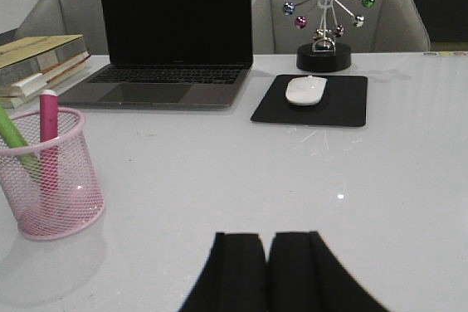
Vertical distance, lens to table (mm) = 253
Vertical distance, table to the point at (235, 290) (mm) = 182
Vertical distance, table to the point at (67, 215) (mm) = 22
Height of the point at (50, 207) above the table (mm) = 36
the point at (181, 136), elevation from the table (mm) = 0
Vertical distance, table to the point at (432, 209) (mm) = 0
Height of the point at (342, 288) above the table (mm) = 183
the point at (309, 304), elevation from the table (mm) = 180
